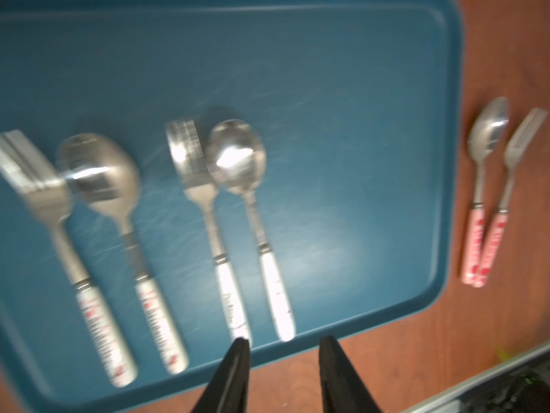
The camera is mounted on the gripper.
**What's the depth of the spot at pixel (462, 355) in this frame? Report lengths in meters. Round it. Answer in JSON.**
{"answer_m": 0.29}

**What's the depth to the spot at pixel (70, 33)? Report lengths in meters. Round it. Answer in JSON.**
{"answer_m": 0.14}

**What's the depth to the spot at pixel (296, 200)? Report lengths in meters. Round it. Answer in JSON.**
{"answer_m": 0.19}

